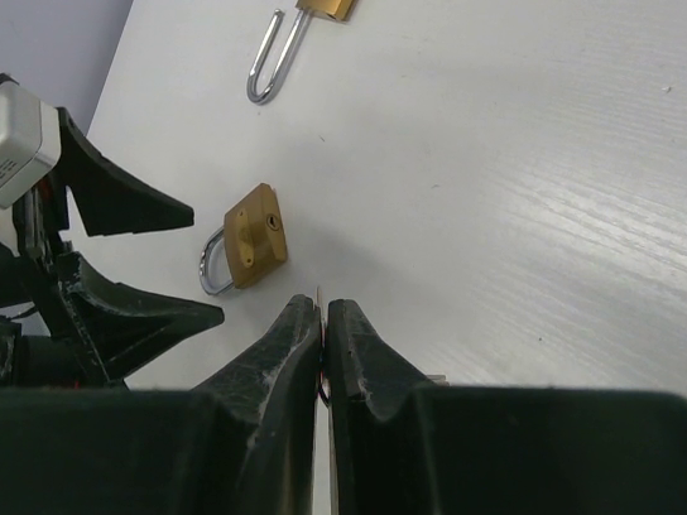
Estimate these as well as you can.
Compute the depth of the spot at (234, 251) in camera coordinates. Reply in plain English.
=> That's 37.5 cm.
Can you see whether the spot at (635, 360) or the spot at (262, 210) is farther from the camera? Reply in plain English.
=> It's the spot at (262, 210).
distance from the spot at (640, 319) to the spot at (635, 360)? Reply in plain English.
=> Approximately 1.6 cm.
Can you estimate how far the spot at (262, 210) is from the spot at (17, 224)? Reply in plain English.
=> approx 16.2 cm
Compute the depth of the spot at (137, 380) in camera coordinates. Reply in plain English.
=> Roughly 48.3 cm from the viewpoint.
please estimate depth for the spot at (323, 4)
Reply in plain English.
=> The depth is 35.6 cm.
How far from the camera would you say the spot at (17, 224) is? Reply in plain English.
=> I'd say 23.6 cm.
